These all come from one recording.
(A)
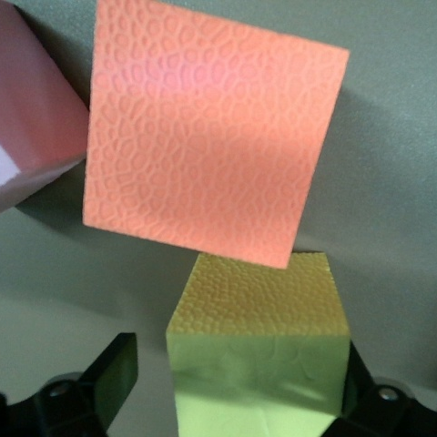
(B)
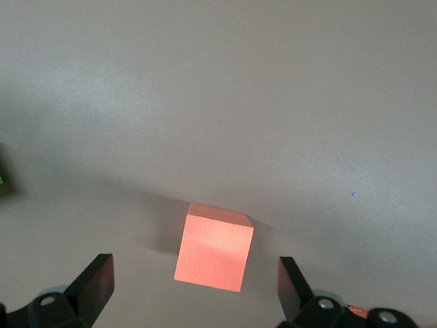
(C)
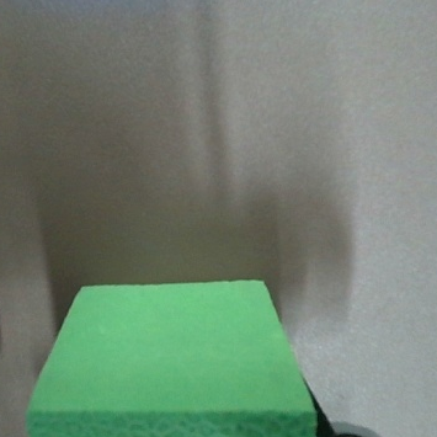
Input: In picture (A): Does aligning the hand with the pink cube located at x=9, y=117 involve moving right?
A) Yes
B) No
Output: B
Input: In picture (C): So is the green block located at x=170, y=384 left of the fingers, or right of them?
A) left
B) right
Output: B
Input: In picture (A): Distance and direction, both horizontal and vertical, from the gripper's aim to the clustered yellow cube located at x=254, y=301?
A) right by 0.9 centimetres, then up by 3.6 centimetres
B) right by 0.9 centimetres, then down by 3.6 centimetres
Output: A
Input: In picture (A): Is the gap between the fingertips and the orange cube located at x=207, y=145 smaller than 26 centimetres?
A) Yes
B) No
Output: A
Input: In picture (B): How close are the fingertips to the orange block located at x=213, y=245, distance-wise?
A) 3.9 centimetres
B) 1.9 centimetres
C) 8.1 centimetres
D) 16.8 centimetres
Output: C
